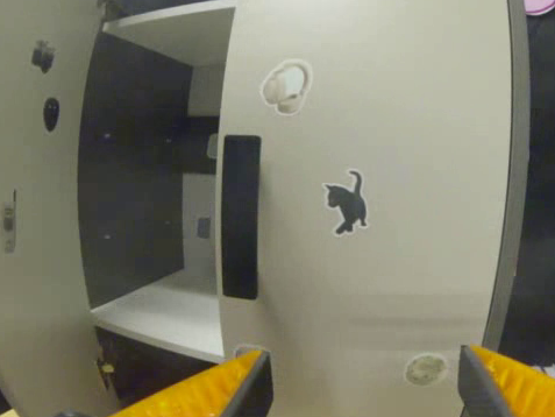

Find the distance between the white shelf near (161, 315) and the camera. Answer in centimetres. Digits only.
49.2
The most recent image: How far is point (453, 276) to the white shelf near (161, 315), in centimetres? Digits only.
39.0
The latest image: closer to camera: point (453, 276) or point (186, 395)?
point (186, 395)
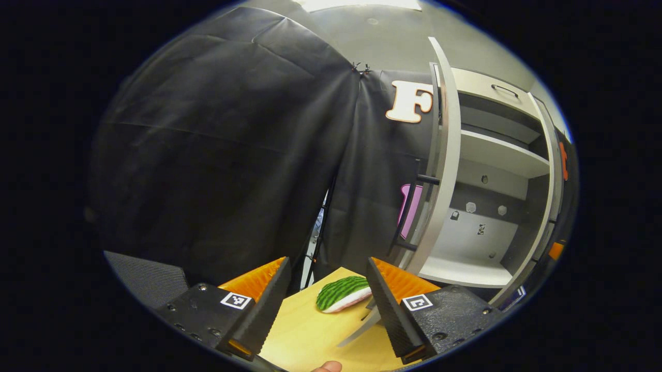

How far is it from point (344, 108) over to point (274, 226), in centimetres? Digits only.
66.3
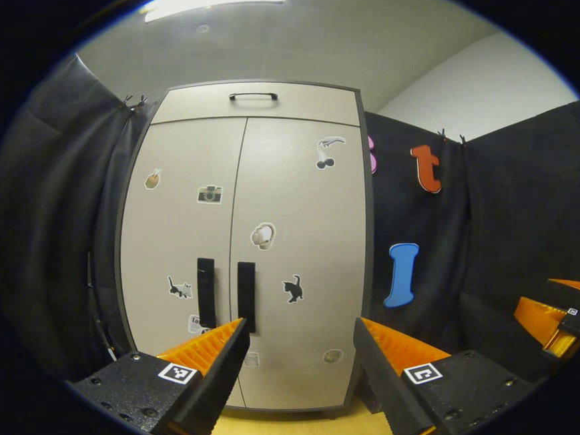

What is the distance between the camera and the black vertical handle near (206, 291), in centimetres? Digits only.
32.7
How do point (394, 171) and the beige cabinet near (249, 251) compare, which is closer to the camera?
beige cabinet near (249, 251)
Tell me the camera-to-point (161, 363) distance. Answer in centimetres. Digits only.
6.1
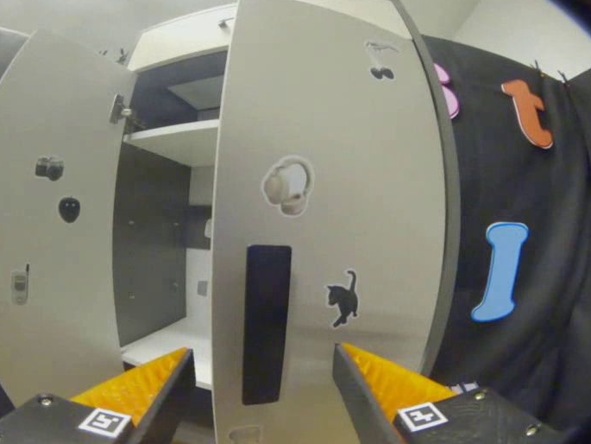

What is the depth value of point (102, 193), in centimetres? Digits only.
34.0
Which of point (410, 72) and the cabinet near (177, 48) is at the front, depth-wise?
point (410, 72)
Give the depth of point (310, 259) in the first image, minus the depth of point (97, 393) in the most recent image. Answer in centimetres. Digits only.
26.9
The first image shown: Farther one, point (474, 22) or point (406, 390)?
point (406, 390)
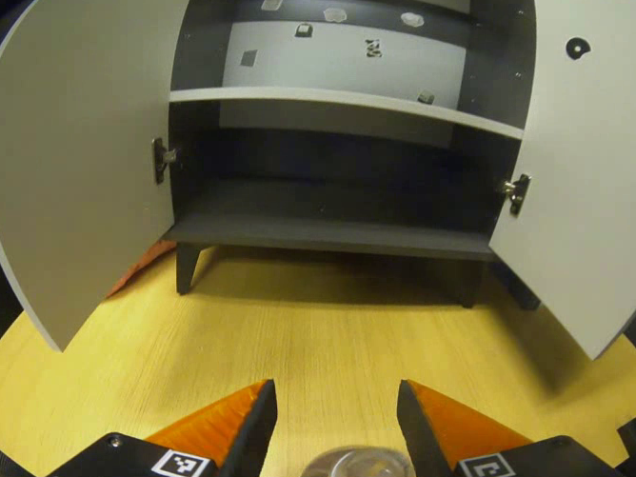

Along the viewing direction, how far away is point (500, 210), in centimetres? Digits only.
35.9
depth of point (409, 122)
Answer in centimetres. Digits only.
53.4
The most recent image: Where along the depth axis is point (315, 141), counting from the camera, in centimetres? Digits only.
55.0
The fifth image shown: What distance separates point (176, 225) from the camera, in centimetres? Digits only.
35.9
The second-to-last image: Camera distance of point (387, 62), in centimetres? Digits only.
26.9
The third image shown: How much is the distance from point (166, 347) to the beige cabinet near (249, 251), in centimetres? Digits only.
32.1
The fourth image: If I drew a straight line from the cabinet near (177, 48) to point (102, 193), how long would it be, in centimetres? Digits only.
31.2
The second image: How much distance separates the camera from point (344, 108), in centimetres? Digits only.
71.0
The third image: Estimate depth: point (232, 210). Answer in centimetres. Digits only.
37.2
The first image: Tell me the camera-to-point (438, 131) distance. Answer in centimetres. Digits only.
28.6
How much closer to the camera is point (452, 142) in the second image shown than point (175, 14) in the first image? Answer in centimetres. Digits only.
25.5
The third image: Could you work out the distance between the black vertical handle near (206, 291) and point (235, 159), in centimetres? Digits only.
27.9
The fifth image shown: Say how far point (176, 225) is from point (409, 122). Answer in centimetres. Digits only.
46.0
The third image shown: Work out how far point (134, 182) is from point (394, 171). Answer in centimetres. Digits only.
82.2
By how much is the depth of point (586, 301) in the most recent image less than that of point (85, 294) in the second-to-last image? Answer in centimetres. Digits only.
11.6
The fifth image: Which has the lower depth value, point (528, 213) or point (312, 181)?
point (528, 213)
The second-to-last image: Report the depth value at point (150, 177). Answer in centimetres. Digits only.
47.0
